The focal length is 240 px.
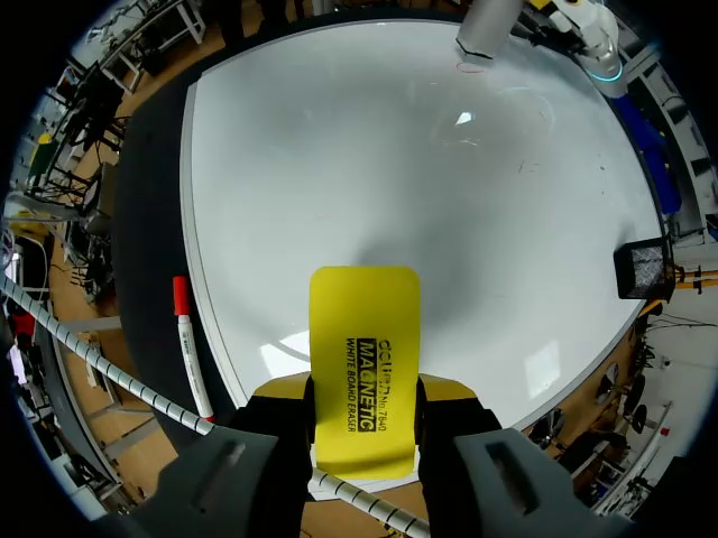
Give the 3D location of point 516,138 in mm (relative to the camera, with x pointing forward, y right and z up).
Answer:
(194, 171, 154)

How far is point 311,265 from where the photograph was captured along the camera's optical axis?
18.1 cm

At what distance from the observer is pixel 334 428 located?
8.6 cm

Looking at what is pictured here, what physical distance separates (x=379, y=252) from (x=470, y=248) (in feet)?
0.255

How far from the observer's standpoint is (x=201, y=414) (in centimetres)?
16.5

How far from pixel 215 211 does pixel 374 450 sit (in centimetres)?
22.0

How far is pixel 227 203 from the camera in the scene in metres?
0.183

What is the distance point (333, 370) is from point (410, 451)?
54 mm

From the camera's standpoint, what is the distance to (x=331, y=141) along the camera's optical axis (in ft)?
0.616

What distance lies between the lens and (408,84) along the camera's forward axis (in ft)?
0.637

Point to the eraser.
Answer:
(365, 337)

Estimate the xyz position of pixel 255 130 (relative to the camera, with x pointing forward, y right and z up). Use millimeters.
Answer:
(188, -111, 145)

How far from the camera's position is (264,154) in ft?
0.610

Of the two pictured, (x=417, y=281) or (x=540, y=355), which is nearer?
(x=417, y=281)

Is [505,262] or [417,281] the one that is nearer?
[417,281]

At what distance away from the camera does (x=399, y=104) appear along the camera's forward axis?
192 millimetres

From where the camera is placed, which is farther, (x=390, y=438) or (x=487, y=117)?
(x=487, y=117)

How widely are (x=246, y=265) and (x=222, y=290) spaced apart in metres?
0.033
